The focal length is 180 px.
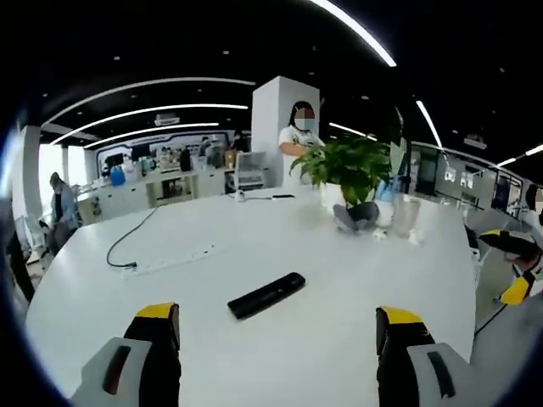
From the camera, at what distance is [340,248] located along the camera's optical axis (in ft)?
1.498

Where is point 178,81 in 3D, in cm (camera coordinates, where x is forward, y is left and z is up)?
(246.0, 214.2, 286.6)

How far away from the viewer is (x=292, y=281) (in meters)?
0.320

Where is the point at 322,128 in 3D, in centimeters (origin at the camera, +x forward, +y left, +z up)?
(359.1, -94.0, 202.6)

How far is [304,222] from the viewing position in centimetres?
62.0

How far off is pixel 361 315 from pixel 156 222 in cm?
73.5

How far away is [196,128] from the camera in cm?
475.7

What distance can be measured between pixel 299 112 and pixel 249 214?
1.051 metres

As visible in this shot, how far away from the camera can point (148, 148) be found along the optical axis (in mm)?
3931

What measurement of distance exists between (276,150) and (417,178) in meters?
4.919

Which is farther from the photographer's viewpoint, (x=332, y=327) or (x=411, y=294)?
(x=411, y=294)

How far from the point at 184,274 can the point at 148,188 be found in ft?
8.631

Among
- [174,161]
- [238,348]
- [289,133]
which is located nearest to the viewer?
[238,348]

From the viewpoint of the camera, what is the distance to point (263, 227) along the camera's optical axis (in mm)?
579

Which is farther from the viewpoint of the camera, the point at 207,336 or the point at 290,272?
the point at 290,272

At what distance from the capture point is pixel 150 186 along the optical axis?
2.340m

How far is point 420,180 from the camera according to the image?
4550mm

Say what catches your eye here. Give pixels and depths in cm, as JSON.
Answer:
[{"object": "potted green plant", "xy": [348, 165], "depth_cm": 55.3}, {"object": "white power strip", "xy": [170, 259], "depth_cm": 38.1}, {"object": "white round table", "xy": [356, 280], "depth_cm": 33.3}, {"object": "person", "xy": [297, 136], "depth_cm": 131.8}, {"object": "black remote control", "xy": [266, 295], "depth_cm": 28.7}]
